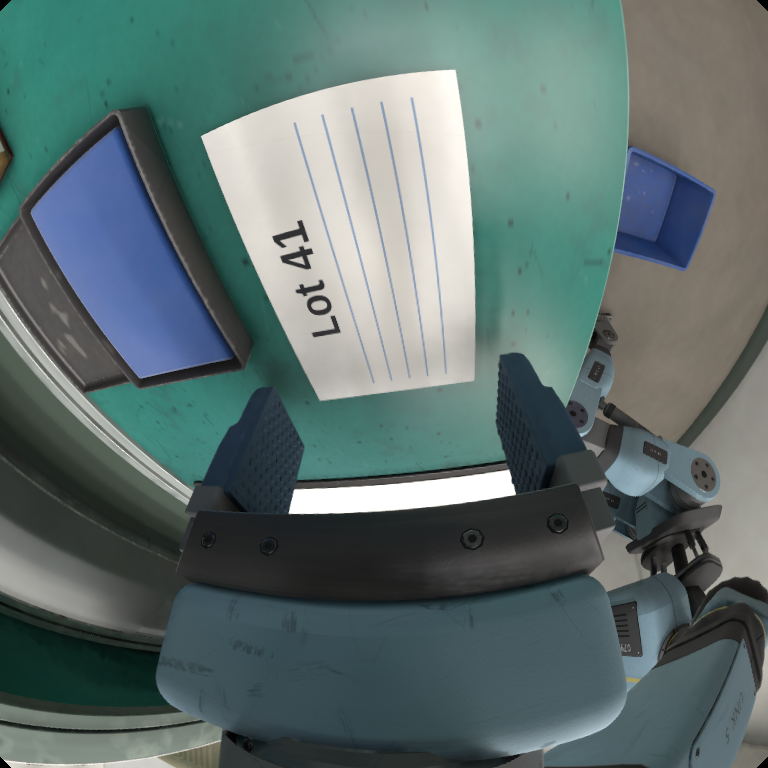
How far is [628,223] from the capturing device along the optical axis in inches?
29.30

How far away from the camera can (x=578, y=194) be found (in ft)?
0.272

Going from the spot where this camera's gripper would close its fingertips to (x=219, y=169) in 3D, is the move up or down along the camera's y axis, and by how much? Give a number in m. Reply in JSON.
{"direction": "up", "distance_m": 0.076}

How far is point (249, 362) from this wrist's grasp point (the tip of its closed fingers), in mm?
69

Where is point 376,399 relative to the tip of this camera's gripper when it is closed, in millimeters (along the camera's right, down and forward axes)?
(-6, -1, 31)

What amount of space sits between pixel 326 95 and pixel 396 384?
120 mm

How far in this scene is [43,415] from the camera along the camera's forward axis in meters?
0.184

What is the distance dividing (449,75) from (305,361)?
12.1cm

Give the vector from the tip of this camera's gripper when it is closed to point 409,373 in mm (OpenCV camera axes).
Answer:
(9, -14, 14)

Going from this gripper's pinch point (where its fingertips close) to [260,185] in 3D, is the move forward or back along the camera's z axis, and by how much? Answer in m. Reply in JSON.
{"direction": "back", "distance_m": 0.049}

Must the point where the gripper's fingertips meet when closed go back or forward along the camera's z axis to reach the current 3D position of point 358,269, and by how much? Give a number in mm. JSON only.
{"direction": "back", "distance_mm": 25}

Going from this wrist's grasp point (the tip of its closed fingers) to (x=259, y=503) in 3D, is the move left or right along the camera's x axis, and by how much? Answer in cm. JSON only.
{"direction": "left", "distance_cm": 4.5}

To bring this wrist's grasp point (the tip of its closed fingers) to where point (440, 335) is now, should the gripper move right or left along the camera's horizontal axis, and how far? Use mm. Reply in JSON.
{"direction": "right", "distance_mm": 20}

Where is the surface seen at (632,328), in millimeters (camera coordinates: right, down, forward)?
(1053, -235, 1071)

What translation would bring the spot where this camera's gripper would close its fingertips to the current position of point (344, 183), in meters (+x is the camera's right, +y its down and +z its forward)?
(-0.014, -0.069, -0.048)

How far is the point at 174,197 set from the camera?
0.251ft

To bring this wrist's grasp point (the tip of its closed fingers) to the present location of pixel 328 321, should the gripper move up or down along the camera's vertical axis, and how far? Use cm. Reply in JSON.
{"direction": "up", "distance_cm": 3.4}

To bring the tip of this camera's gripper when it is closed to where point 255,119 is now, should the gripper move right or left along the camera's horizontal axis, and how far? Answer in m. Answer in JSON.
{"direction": "left", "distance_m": 0.039}

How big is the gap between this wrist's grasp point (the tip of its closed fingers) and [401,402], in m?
0.034

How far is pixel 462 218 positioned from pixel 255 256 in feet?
0.232
